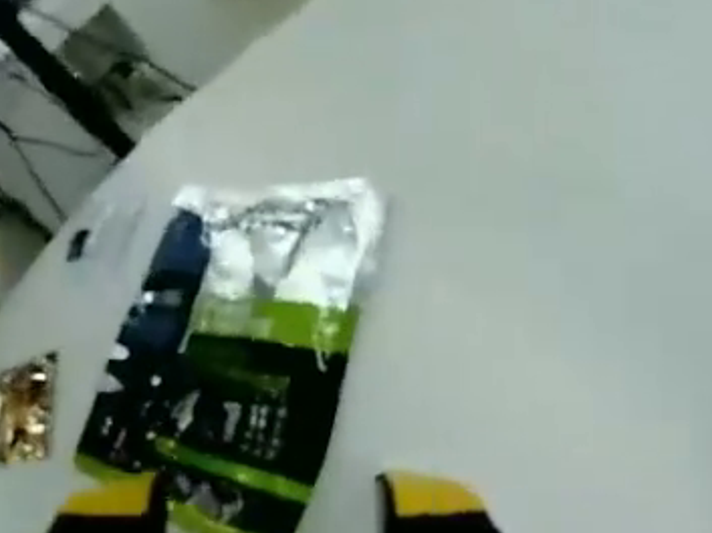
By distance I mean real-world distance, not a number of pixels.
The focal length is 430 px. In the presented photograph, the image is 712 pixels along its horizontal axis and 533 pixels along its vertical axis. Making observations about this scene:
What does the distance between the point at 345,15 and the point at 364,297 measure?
0.239 metres

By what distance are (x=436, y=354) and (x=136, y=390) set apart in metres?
0.127

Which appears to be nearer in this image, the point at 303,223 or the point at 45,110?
the point at 303,223

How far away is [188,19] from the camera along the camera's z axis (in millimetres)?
1440

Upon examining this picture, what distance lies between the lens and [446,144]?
0.192 meters

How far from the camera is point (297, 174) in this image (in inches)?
8.09

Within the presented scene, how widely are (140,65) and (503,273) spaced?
1833mm

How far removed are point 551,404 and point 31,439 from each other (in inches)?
9.53

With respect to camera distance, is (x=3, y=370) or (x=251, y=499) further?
(x=3, y=370)

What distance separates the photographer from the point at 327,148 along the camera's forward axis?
0.689ft

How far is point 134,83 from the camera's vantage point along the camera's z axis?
1.525 metres

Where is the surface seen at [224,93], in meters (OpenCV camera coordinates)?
(-0.086, -0.122, 0.267)

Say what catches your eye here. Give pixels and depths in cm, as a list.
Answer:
- green pack [239, 356]: 15.6 cm

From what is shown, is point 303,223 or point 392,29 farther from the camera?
point 392,29

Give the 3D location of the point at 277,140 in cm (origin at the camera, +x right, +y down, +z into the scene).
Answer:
(-4.1, -7.0, 22.4)

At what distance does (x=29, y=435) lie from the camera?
162 millimetres

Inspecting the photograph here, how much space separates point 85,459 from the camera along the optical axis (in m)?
0.149

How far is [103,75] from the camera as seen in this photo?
146.3 cm
